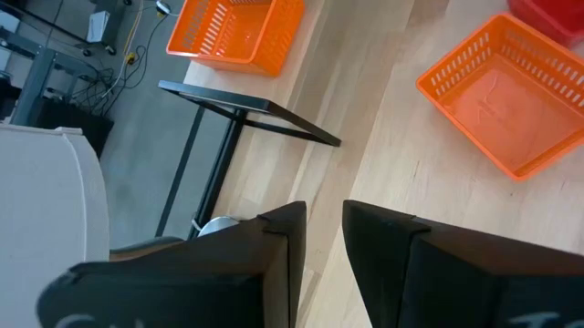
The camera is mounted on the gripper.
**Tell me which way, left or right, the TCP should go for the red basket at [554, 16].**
right

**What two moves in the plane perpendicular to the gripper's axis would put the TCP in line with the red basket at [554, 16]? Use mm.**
274 right, 101 up

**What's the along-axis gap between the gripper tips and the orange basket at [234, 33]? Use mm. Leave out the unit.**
325

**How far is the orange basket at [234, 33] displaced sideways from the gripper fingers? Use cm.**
9 left

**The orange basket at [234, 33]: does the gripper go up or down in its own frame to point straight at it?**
up

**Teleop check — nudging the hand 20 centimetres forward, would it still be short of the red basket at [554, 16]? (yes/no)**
Yes

